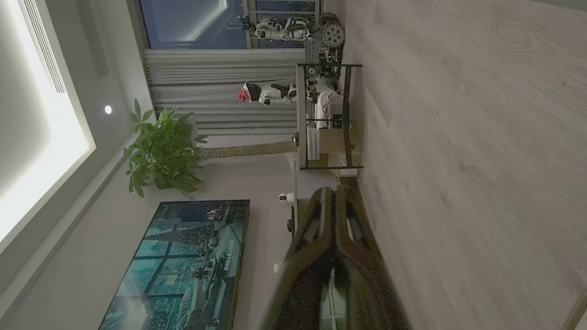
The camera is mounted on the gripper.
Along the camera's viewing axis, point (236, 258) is 2.51 meters out.
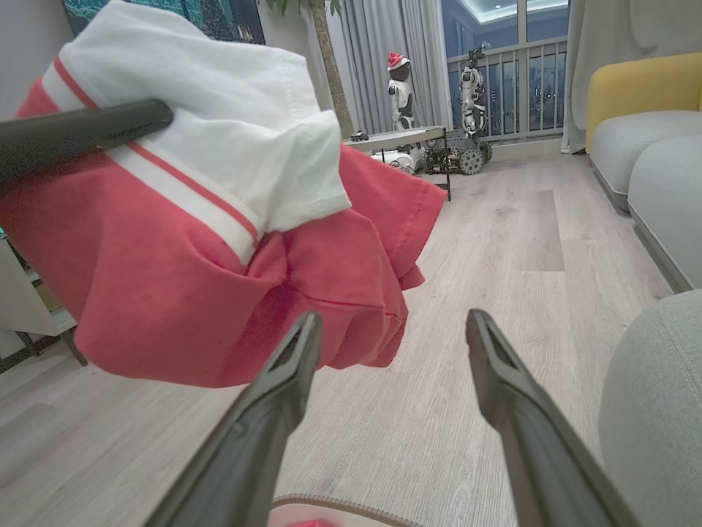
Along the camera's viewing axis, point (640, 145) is 1.35 meters out.
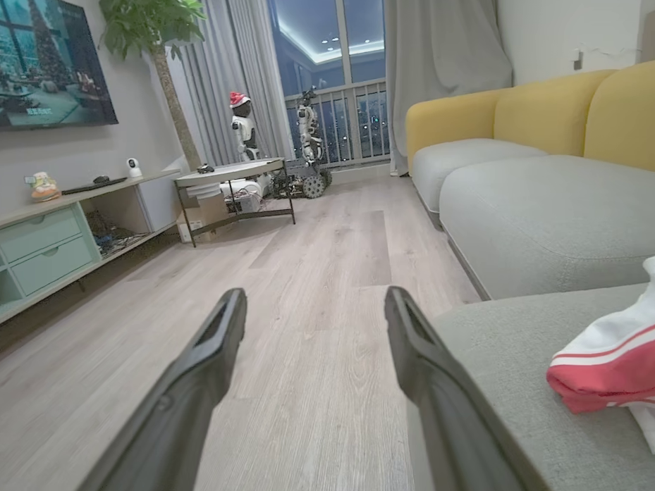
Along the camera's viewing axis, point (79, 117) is 2.04 meters out.
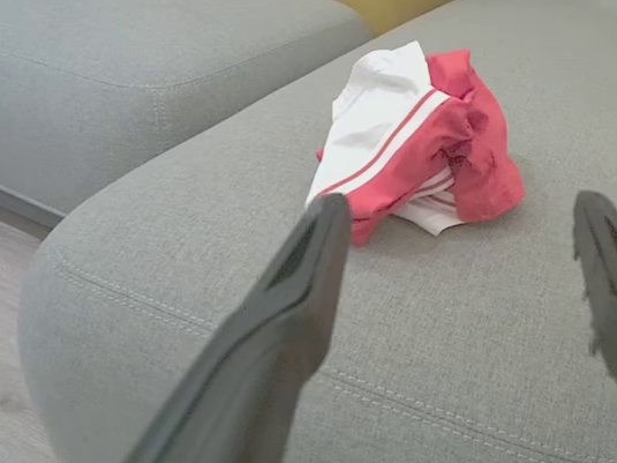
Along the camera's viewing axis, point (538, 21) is 0.96 meters out.
